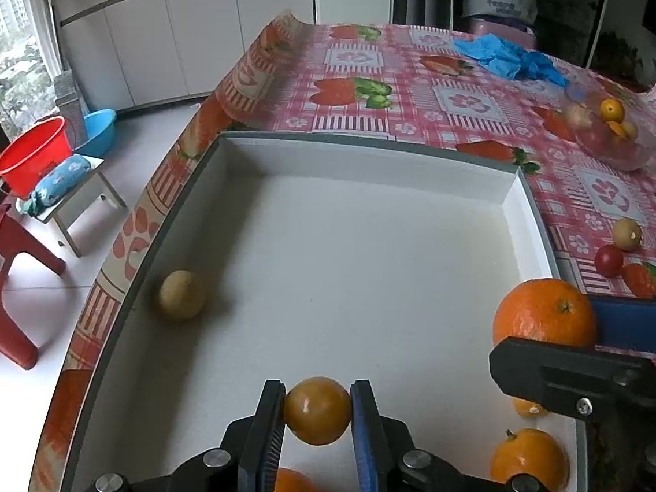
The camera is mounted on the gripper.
[request] If the pale round fruit near (182, 294) and the small yellow-orange fruit near (318, 411) were lined up directly in front of the lens without changing how far each is from it, which would be at least partly hidden, the pale round fruit near (182, 294) or the small yellow-orange fruit near (318, 411)?
1) the pale round fruit
2) the small yellow-orange fruit
[reply] 1
[request] If I poke the pale round fruit near (182, 294) on its left side, will it slide toward the centre of the photo?
1) yes
2) no
[reply] 1
[request] Which direction, right or left as seen by the camera, moves the small yellow-orange fruit near (318, 411) horizontally farther from the pale round fruit near (182, 294)?
1) left
2) right
[reply] 2
[request] Viewed upside down, would the small yellow-orange fruit near (318, 411) look higher in the photo than the pale round fruit near (182, 294)?
1) yes
2) no
[reply] 1
